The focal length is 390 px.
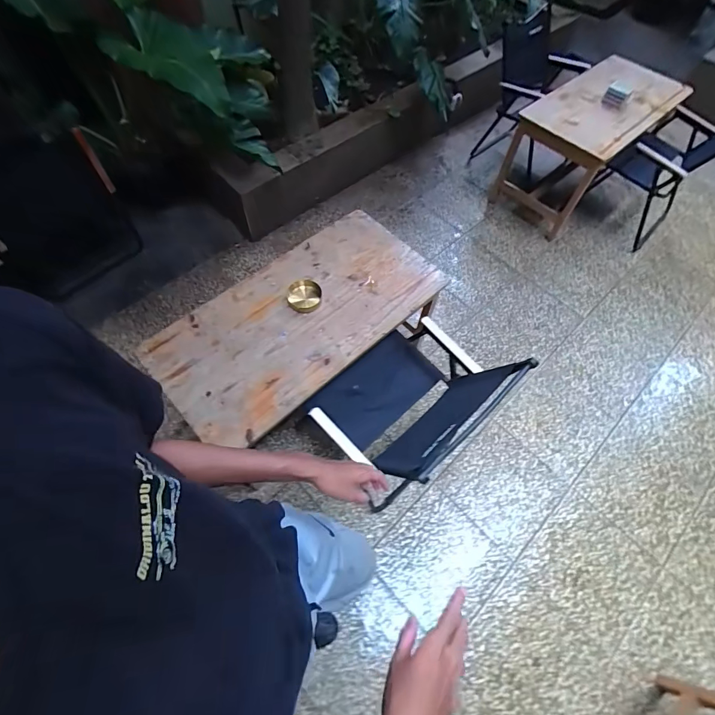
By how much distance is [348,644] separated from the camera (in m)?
1.292

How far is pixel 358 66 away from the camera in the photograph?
238.7cm

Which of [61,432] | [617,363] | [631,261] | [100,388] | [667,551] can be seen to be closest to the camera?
[61,432]

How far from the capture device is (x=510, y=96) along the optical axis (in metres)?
2.205

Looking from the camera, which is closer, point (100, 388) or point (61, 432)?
point (61, 432)

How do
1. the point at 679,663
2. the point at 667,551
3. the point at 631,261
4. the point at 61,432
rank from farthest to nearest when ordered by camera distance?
the point at 631,261, the point at 667,551, the point at 679,663, the point at 61,432

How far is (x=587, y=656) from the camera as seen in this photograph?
1.287 meters

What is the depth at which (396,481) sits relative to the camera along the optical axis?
154.2 centimetres

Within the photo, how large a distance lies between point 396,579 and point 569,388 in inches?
43.78

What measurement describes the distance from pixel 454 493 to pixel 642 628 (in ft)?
2.393

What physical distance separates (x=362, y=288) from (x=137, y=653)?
1.219m

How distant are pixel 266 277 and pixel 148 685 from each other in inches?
49.52

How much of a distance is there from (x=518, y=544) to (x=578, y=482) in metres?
0.361

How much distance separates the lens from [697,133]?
6.781ft

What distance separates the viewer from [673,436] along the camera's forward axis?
166.4cm

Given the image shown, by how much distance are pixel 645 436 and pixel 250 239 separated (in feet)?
7.045

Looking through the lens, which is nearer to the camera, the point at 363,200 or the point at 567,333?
the point at 567,333

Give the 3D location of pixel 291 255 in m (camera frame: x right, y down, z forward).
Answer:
(-0.241, -0.373, 1.439)

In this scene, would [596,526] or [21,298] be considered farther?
[596,526]

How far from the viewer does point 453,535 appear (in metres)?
1.465

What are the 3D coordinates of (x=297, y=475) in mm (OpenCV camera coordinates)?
(-95, 187, 622)

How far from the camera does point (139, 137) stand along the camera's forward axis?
202.6cm

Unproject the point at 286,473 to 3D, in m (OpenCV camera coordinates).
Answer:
(-0.112, 0.184, 0.618)
